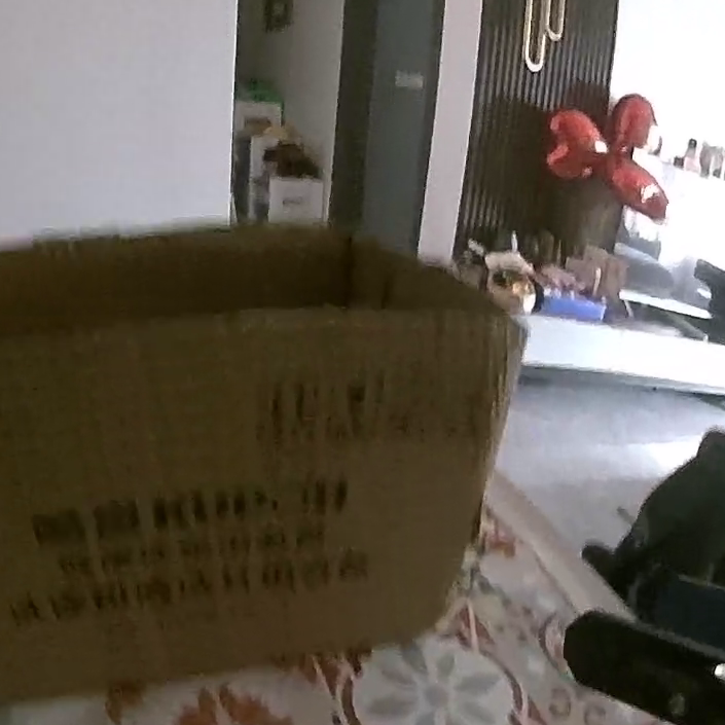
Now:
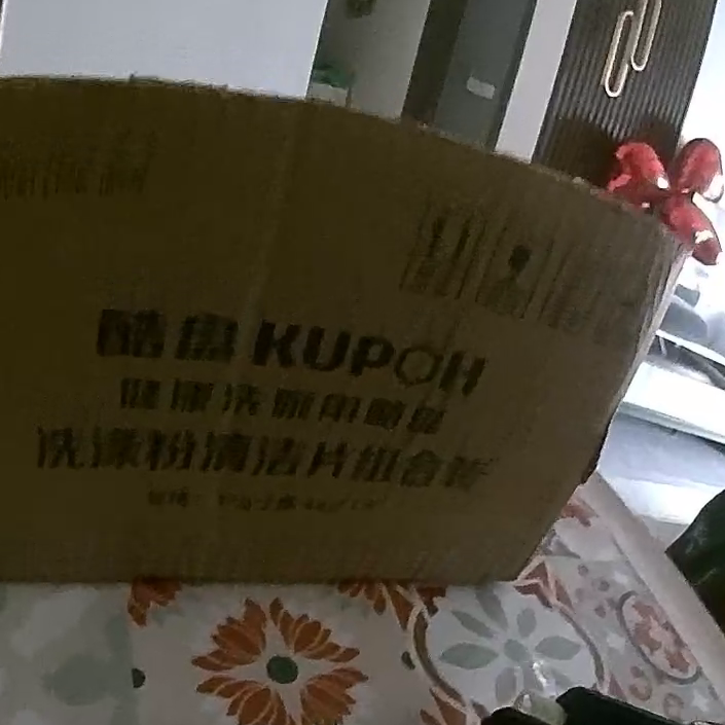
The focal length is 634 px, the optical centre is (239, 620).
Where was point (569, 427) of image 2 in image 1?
[440, 509]
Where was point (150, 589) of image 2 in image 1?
[123, 693]
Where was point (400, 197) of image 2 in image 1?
[239, 383]
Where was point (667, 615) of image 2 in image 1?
hidden
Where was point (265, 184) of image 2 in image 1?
[129, 403]
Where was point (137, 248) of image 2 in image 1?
[47, 469]
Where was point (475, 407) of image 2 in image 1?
[350, 517]
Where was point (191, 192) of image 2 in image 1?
[75, 422]
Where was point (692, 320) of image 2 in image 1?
[656, 273]
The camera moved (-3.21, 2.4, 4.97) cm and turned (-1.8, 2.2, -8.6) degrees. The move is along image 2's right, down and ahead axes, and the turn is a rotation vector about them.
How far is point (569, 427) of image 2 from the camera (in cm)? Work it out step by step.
Match in image 1: (440, 509)
Lens distortion: too large to triangulate
Estimated depth ≈ 17.3 cm
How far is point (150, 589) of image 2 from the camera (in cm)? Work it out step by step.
Match in image 1: (123, 693)
Lens distortion: small
With the camera's turn undone = (123, 693) rotated by (1.8, -2.2, 8.6) degrees = (90, 653)
Shift in y = 653 - 589 = 64 px
Pixels from centre = 653 - 620 = 33 px
Depth = (focal length · move down - pixels from centre · move ahead) / shift = (634 · 2.4 - 33 · 4.97) / 64 = (1521.6 - 164.01) / 64 = 1357.59 / 64 = 21.2 cm
